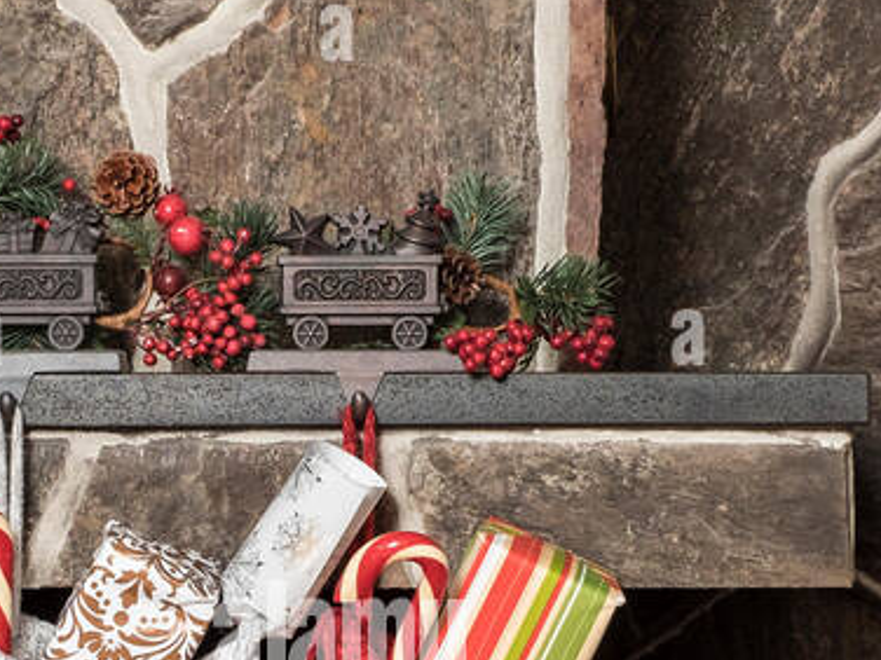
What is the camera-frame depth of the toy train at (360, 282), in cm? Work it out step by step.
Opposite edges: (277, 270), (440, 270)
True span parallel to the image plane ≈ 11.1 cm
Span in pixels = 440 − 277 = 163 px
Focal length ≈ 2830 px
Distance = focal length × true span ÷ span in pixels = 2830 × 11.1 ÷ 163 = 192.7 cm
